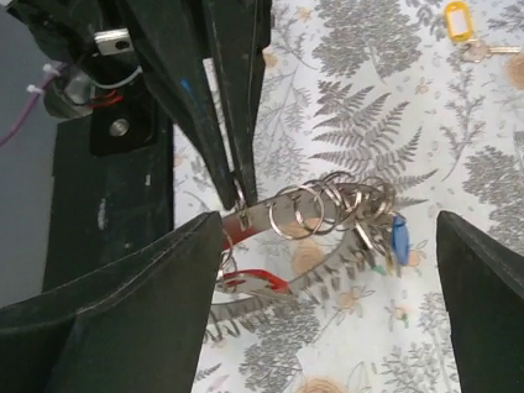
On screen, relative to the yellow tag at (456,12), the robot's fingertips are lower.
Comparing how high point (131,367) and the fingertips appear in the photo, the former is lower.
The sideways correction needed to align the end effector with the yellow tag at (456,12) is 4.8 in right.
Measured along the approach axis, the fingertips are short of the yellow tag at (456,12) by 13.1 in.
